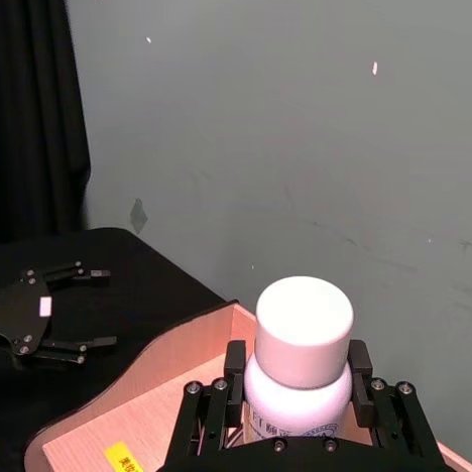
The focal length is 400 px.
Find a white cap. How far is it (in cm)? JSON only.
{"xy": [303, 319], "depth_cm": 13.4}
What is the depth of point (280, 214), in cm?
52.3
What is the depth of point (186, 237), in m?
0.70
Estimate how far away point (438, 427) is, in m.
0.42
